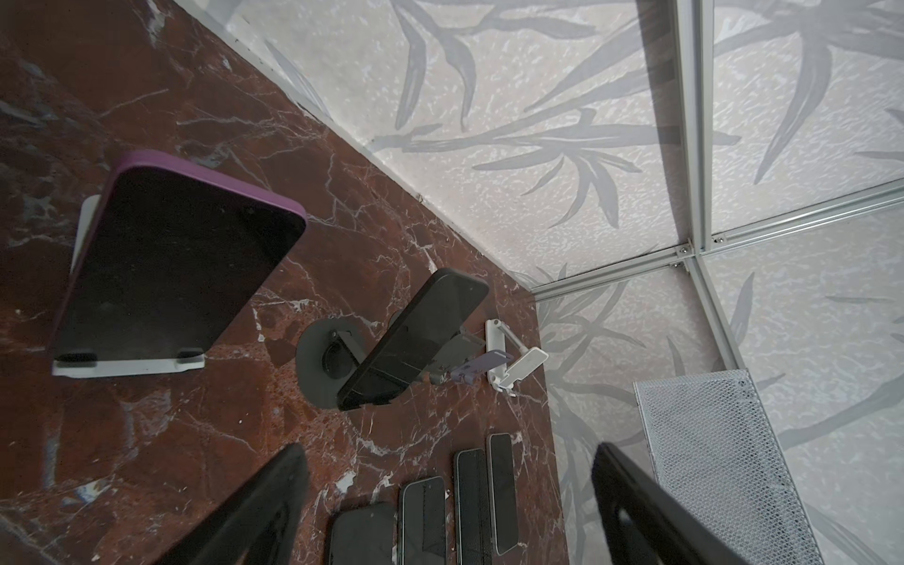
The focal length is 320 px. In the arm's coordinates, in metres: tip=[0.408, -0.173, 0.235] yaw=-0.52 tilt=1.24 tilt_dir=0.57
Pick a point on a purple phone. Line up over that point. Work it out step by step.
Purple phone: pixel (189, 238)
Where the gripper would land: (176, 475)
Error right in the image ≈ -0.064 m, after correcting for the viewing angle (in raw pixels, the point is right of the landing spot)
Error up in the image ≈ 0.083 m
Image right, in the arm's axes = (cos(yaw), sin(yaw)) = (cos(-0.52), sin(-0.52)) = (0.868, -0.497)
Image up, in the arm's axes = (-sin(yaw), cos(yaw)) = (0.497, 0.868)
Move = error right × image right + error up × image up = -0.064 × (0.868, -0.497) + 0.083 × (0.497, 0.868) = (-0.014, 0.104) m
Target = tip + move = (0.408, -0.173) + (-0.014, 0.104) = (0.394, -0.069) m
Length of the move = √((-0.014)² + 0.104²) = 0.105 m
Lined up to begin with (within 0.02 m)? 0.105 ≥ 0.02, so no
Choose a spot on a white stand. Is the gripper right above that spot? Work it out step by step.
White stand: pixel (92, 369)
Where the gripper would land: (176, 475)
Error right in the image ≈ -0.062 m
Error up in the image ≈ 0.048 m
Image right, in the arm's axes = (cos(yaw), sin(yaw)) = (cos(-0.52), sin(-0.52)) = (0.868, -0.497)
Image up, in the arm's axes = (-sin(yaw), cos(yaw)) = (0.497, 0.868)
Move = error right × image right + error up × image up = -0.062 × (0.868, -0.497) + 0.048 × (0.497, 0.868) = (-0.030, 0.072) m
Target = tip + move = (0.408, -0.173) + (-0.030, 0.072) = (0.378, -0.101) m
Length of the move = √((-0.030)² + 0.072²) = 0.078 m
Lined up (within 0.02 m)? 0.078 ≥ 0.02, so no
